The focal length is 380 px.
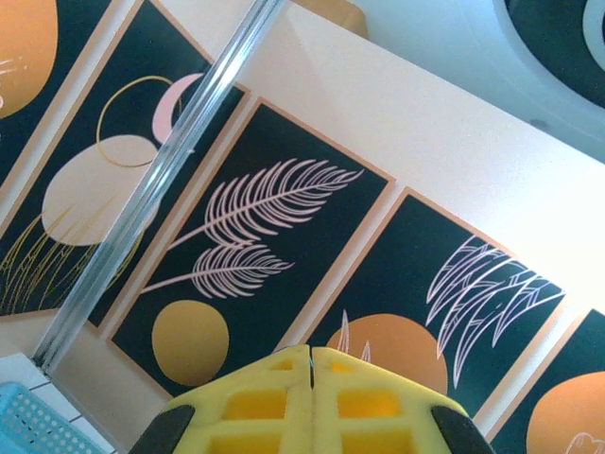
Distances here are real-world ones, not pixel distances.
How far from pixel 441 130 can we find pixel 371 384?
678 mm

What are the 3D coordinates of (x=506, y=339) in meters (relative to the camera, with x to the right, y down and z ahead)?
(0.348, 0.186, 0.629)

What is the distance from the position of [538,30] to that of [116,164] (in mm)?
2418

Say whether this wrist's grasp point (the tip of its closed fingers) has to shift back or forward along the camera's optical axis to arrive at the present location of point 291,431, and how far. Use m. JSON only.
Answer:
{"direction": "back", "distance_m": 0.036}

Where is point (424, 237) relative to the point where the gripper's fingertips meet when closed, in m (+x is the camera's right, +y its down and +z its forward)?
(0.222, -0.018, 0.577)

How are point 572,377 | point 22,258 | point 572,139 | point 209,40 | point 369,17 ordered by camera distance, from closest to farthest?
point 572,377 < point 22,258 < point 209,40 < point 572,139 < point 369,17

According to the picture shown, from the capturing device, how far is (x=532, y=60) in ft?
7.364

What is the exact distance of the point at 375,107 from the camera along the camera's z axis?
27.73 inches

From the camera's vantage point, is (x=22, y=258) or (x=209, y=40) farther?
(x=209, y=40)

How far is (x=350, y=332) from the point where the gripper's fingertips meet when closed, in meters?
0.629

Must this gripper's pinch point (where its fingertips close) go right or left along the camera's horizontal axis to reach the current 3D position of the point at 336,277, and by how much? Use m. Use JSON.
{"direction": "right", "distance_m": 0.065}

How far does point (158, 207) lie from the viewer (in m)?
0.807

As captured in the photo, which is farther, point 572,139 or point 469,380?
point 572,139

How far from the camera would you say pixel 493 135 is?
2.126ft

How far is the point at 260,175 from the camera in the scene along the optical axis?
0.755 meters

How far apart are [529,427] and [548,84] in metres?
2.326

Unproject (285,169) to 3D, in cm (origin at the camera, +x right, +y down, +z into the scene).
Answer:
(-3.1, -11.8, 74.3)

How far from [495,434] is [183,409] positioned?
735 millimetres

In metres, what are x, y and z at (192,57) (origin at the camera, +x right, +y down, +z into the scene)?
(-0.204, -0.323, 0.698)

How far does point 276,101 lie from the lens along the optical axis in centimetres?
75.5

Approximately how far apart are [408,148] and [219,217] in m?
0.395

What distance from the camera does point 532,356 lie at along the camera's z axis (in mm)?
618

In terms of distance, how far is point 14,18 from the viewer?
0.437 m

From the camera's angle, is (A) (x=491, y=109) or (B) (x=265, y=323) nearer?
(A) (x=491, y=109)

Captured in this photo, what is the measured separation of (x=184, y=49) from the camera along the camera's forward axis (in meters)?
0.672

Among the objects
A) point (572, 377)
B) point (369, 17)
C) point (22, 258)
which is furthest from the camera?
point (369, 17)

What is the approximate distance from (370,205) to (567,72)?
2212mm
